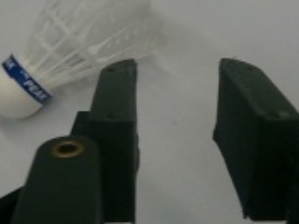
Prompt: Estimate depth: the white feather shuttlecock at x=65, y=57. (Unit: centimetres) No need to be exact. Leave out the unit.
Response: 16

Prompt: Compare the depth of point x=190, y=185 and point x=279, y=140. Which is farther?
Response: point x=190, y=185

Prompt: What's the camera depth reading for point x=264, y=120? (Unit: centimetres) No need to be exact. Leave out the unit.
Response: 8

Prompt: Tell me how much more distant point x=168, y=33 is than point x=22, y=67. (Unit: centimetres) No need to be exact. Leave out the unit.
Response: 4

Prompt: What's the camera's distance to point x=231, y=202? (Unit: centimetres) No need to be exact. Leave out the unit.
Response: 15

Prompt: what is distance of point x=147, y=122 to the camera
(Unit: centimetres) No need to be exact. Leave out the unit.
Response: 17

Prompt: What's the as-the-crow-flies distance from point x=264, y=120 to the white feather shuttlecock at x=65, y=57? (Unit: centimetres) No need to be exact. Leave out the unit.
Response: 11

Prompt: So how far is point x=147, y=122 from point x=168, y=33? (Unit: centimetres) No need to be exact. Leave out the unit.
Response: 6

